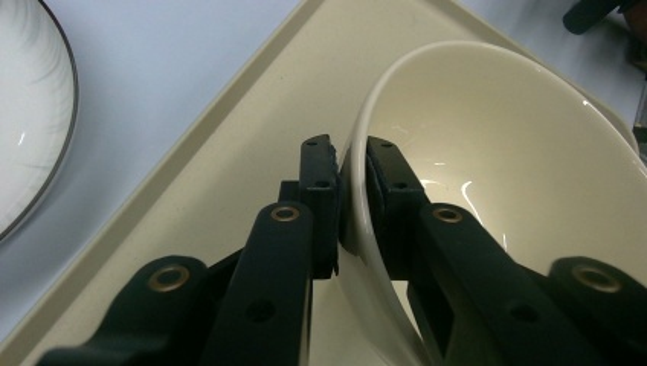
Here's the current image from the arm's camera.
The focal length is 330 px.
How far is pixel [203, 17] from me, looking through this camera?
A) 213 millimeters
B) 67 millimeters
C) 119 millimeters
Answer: A) 213 millimeters
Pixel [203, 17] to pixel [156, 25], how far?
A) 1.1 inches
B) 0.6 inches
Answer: A) 1.1 inches
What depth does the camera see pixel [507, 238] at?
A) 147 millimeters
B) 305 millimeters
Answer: A) 147 millimeters
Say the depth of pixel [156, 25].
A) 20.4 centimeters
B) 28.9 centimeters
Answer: A) 20.4 centimeters
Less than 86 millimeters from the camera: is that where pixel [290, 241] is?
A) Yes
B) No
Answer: A) Yes
